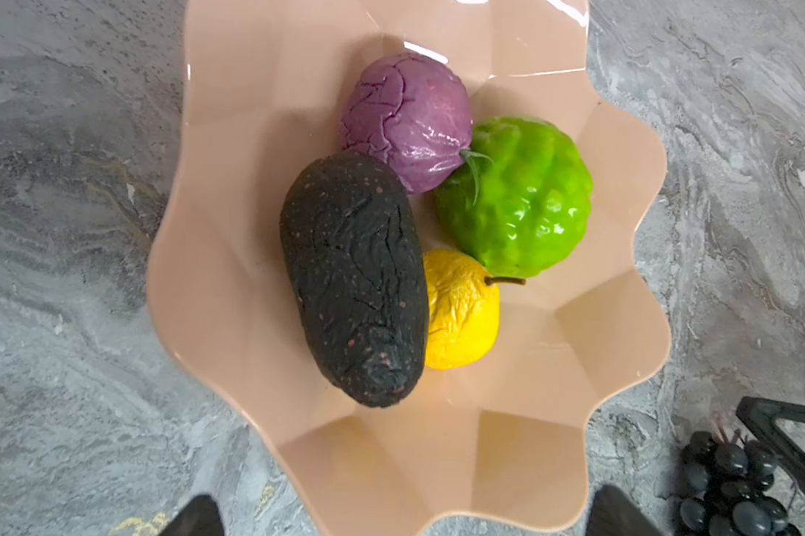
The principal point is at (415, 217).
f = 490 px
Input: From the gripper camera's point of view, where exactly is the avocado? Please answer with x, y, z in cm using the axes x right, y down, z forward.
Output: (-1.8, 0.5, 17.3)
